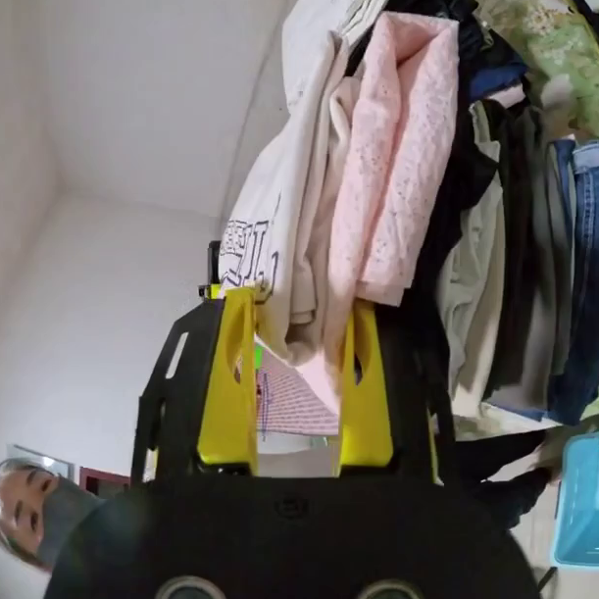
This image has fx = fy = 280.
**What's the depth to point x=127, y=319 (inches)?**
69.3 in.

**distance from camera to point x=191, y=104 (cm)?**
125.0 cm.

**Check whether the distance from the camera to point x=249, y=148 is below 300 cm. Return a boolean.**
True

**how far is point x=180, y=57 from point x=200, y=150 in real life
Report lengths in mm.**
636 mm.

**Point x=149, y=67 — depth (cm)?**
100.8 cm.

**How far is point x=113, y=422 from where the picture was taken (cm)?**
149.9 cm.

